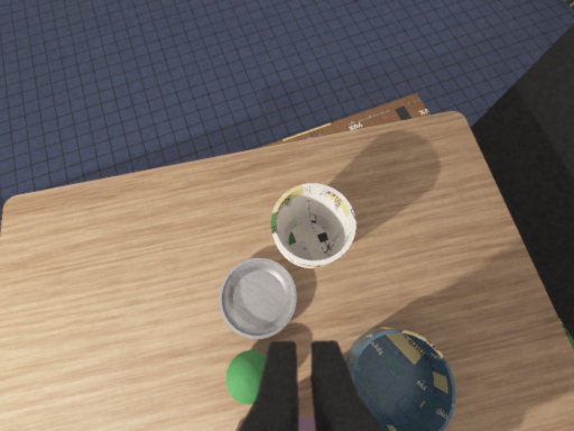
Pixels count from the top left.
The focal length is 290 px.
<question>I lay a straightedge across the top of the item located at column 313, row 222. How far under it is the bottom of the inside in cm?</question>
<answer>7.5</answer>
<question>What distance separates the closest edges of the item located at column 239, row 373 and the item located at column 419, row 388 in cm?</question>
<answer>6.7</answer>
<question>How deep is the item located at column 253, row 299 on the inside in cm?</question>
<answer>1.5</answer>
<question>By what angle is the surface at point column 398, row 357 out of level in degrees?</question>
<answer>0</answer>
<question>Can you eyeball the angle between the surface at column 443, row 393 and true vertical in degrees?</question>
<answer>0</answer>
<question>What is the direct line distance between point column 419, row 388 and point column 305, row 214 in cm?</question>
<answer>19.8</answer>
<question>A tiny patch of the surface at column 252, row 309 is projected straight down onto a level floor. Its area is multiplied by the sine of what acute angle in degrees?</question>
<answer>90</answer>
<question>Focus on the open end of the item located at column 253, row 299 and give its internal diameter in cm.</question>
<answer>7.1</answer>
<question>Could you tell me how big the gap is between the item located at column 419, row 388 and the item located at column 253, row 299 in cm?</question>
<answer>6.4</answer>
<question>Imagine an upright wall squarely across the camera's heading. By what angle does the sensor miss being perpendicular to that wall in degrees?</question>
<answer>17</answer>
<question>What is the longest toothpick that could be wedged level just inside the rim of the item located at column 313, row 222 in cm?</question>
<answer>6.5</answer>
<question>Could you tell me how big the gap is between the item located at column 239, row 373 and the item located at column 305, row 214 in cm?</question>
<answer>8.6</answer>
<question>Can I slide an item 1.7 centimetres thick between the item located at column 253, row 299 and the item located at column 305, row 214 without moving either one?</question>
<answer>Nope.</answer>
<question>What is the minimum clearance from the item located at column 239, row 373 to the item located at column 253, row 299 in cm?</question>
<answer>1.0</answer>
